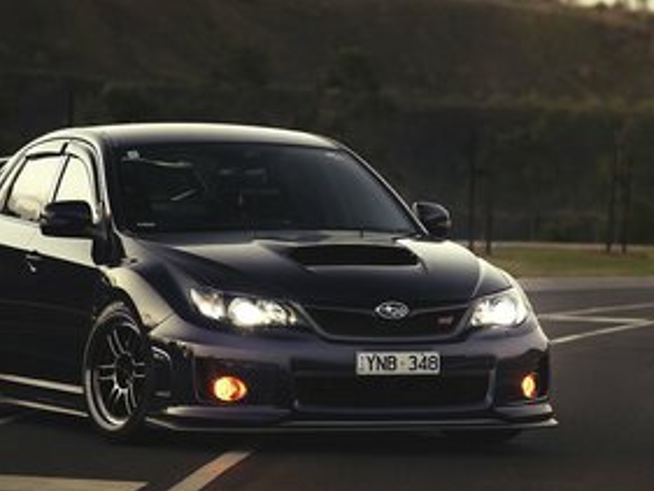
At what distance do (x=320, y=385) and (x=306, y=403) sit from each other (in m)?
0.12

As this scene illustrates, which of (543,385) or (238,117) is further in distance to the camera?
(238,117)

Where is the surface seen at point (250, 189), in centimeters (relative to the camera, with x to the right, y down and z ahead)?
(-44, -32, 1312)

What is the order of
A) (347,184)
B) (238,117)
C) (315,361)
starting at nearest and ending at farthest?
1. (315,361)
2. (347,184)
3. (238,117)

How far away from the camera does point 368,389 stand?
11630mm

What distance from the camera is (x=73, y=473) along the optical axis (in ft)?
36.6

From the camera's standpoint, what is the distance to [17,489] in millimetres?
10579

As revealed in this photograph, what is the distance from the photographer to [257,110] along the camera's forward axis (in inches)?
3121

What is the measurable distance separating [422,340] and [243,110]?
66.4m

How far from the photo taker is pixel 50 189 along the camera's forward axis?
45.2ft

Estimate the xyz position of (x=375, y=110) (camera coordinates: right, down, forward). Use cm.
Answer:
(155, -427, 7266)

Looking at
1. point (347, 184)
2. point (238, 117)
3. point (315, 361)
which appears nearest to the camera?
point (315, 361)

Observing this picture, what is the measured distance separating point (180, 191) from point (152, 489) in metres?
2.87

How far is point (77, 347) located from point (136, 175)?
44.3 inches

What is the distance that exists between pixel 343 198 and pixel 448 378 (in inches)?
80.4

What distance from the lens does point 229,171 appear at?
13190 mm

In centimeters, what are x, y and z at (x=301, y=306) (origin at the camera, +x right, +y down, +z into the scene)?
(-13, 30, 1158)

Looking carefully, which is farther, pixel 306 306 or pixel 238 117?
pixel 238 117

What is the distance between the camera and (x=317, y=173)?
13534 millimetres

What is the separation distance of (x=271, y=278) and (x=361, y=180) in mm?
2131

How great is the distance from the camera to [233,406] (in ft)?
38.1

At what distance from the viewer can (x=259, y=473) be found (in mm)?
11199
